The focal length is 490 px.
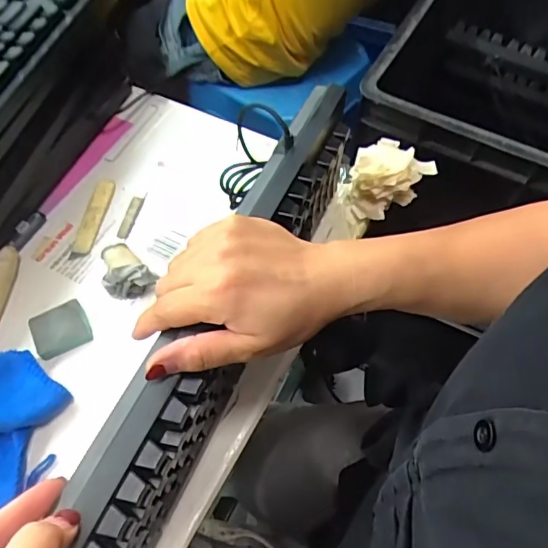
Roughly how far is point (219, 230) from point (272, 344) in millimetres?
80

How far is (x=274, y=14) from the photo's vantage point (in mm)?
824

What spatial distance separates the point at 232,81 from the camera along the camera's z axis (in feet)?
3.098

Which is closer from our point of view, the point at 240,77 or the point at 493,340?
the point at 493,340

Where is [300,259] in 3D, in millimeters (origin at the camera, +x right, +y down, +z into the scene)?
(17, -9, 318)

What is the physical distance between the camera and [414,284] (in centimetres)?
33.2

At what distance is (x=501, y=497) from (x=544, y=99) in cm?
70.3

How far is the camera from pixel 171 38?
3.082 feet

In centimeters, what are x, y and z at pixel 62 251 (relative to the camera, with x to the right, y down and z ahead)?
(-21.6, -2.3, 50.6)

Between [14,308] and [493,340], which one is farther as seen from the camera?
[14,308]

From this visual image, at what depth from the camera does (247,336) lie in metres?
0.294

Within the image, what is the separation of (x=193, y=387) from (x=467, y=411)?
0.531ft

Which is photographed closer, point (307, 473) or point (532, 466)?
point (532, 466)

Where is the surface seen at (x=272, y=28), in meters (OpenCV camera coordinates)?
(-0.003, -0.416, 0.836)

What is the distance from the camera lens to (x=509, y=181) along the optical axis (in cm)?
54.3

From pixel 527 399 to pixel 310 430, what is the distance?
1.462ft

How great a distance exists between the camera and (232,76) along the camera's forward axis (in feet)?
3.064

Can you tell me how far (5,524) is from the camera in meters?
0.249

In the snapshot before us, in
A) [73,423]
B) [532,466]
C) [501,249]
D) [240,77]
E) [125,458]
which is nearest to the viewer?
[532,466]

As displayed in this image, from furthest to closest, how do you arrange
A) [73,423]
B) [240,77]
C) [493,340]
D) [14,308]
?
[240,77] → [14,308] → [73,423] → [493,340]

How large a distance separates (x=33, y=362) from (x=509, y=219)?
404 mm

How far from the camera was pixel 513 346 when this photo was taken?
0.754 feet

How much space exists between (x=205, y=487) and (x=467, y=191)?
39.7 cm
